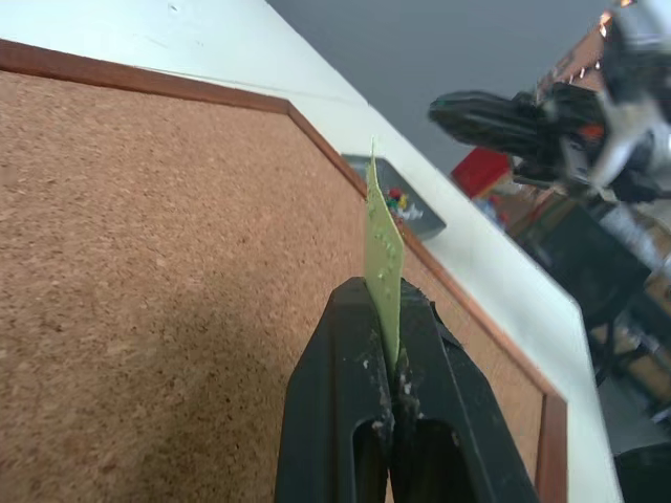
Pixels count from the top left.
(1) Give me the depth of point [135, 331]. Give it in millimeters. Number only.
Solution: 112
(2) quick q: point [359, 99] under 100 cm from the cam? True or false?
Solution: true
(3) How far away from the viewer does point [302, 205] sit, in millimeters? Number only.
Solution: 221
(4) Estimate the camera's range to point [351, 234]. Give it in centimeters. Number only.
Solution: 23.5
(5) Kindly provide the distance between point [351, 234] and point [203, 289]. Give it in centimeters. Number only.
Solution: 11.4
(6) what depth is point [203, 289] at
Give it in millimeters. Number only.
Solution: 137
